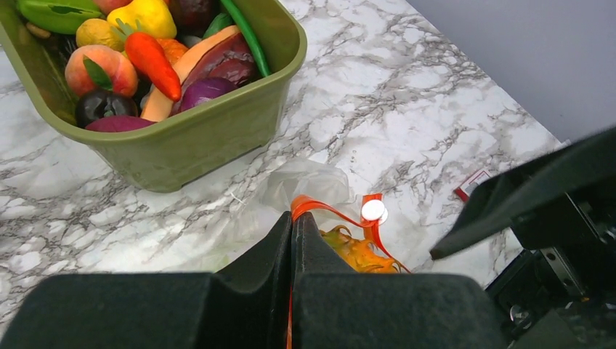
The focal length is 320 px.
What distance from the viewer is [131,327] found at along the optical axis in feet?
0.099

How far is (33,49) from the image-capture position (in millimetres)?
364

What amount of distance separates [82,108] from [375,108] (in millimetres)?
425

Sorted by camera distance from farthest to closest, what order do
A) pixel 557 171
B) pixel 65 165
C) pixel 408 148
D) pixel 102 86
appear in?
pixel 408 148, pixel 65 165, pixel 102 86, pixel 557 171

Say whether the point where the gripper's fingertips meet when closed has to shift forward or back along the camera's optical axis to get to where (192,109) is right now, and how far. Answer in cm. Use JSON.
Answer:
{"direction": "forward", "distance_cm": 14.3}

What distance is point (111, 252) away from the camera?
1.253 feet

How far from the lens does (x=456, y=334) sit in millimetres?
30

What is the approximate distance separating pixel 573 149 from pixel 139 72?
17.21 inches

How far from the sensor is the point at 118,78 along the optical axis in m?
0.371

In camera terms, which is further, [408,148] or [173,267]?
[408,148]

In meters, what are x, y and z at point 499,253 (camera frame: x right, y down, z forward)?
(0.283, 0.112, 0.469)

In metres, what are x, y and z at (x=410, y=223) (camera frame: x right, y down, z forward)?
(0.148, 0.067, 0.467)

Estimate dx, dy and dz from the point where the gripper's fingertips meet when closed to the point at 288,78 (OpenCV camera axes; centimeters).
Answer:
(-1.7, -12.6, 19.0)

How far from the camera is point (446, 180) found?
0.513m

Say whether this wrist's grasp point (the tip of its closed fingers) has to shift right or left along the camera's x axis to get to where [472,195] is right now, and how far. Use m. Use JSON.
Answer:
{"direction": "right", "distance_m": 0.130}

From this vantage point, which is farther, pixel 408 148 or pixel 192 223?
pixel 408 148

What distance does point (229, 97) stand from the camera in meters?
0.305

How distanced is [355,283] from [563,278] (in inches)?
10.57

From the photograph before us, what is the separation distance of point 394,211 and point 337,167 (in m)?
0.108

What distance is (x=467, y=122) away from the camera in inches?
22.81

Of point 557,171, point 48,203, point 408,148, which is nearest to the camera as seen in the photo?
point 557,171

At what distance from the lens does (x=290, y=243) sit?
0.109 meters

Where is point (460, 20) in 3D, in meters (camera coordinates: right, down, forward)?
(0.324, -0.343, 0.678)

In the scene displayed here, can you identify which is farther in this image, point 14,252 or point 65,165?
point 65,165

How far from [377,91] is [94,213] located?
18.98 inches

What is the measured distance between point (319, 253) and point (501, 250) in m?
0.483

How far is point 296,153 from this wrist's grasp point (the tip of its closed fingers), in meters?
0.343
